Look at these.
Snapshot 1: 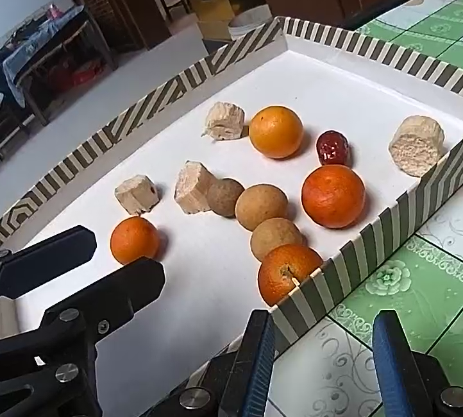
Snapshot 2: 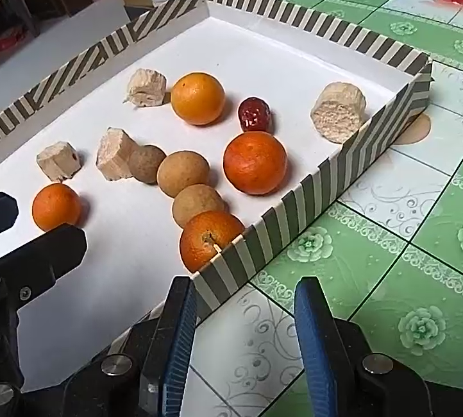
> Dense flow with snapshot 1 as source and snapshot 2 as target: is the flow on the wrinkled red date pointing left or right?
left
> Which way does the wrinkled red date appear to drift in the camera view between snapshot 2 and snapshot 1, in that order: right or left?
right
